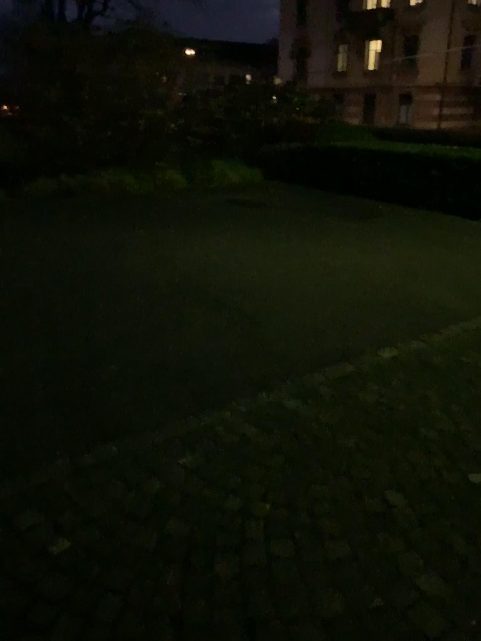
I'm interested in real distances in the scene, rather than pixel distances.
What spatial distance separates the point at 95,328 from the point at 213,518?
190 cm

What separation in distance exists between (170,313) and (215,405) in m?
1.27

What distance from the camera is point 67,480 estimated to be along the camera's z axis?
208 cm

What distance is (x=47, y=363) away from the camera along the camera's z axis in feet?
9.84

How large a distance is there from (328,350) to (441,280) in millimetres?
1821

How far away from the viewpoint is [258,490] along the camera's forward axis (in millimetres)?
2041

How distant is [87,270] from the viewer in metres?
4.68

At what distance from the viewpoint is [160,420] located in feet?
8.18

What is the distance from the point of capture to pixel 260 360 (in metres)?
3.10

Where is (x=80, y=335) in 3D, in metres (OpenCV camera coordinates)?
(-1.00, 0.14, 3.36)

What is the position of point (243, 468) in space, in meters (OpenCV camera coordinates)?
(0.01, 0.63, 2.18)

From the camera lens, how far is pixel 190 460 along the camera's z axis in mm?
2223

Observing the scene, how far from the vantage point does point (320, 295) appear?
4145mm

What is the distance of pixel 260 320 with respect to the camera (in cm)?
366

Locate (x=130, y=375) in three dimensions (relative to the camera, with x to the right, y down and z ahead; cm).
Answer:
(-58, 33, 288)
